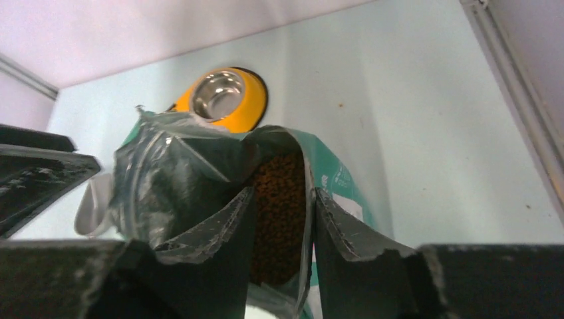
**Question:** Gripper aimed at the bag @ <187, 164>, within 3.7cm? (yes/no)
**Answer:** No.

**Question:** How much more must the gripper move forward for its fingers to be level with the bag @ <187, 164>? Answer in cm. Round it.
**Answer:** 4cm.

